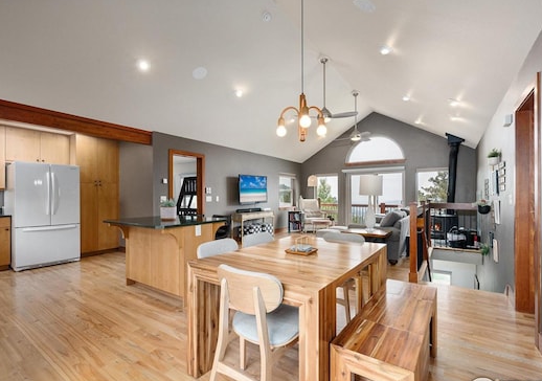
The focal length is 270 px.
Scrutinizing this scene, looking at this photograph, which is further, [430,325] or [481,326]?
[481,326]

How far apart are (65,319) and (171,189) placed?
312cm

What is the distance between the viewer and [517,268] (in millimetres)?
2691

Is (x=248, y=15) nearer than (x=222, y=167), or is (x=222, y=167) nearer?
(x=248, y=15)

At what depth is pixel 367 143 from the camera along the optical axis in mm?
8682

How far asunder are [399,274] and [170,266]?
10.6 ft

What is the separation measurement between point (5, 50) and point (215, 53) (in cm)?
237

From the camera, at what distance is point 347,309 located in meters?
2.22

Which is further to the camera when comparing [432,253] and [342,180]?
[342,180]

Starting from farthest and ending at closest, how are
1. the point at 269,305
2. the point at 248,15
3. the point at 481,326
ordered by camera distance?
the point at 248,15
the point at 481,326
the point at 269,305

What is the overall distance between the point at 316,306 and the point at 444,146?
7.91 m

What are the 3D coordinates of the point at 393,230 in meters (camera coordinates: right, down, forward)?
(2.04, 0.69, 4.57)

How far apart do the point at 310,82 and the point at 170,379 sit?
17.6 feet

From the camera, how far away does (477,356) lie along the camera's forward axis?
1.97m

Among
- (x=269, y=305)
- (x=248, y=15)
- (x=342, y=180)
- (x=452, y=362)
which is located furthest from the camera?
(x=342, y=180)

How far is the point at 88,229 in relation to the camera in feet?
16.4

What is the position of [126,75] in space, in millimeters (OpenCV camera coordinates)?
(-2017, -1568, 3747)

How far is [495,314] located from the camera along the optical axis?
2.62 m

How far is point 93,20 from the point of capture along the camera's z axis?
9.64 ft

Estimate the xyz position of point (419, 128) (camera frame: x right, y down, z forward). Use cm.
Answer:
(410, -170, 785)

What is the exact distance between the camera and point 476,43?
2490 millimetres

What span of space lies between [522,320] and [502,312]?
17cm

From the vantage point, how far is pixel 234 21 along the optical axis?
3.63m
